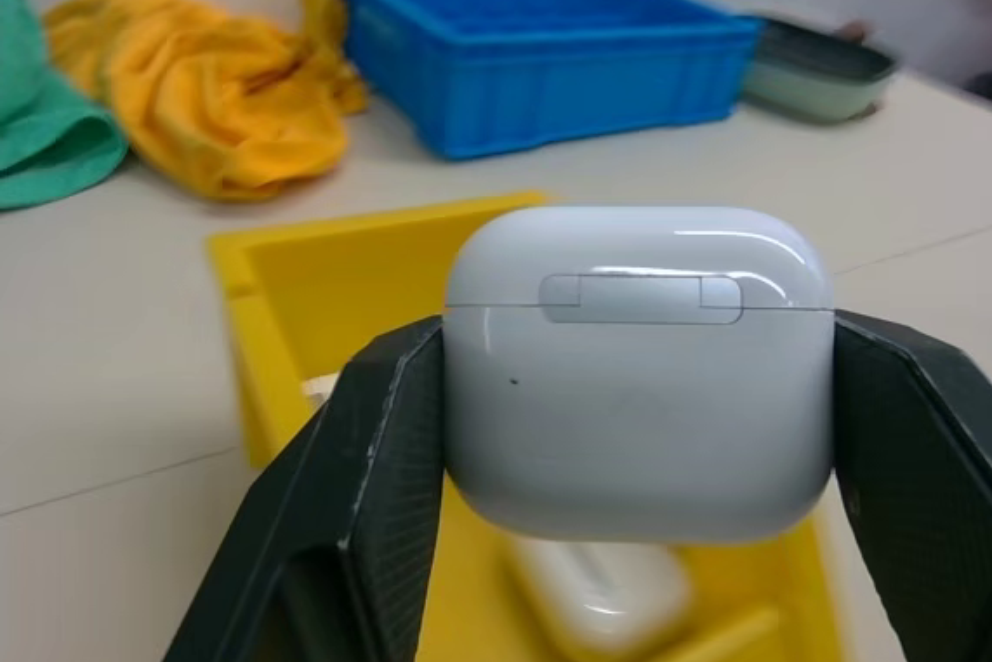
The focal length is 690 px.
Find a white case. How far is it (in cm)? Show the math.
Pixel: (638, 369)
Edge pixels: (445, 375), (831, 375)
Apparent size = 831 - 445 = 386 px
True size ≈ 5.0 cm
Distance = focal length × true size / apparent size = 690 × 5.0 / 386 = 8.9 cm
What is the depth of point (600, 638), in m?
0.18
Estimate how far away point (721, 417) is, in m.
0.08
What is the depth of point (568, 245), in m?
0.09
